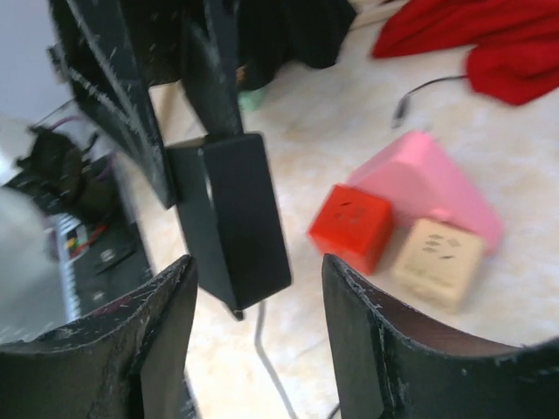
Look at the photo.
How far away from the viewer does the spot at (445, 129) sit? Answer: 42 cm or so.
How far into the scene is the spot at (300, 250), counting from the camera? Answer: About 42 cm from the camera.
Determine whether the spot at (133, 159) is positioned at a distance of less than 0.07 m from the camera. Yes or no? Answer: no
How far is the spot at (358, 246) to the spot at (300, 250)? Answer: I'd say 10 cm.
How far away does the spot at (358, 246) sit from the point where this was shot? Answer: Estimated at 33 cm.
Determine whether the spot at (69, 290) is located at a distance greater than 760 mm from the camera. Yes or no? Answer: no
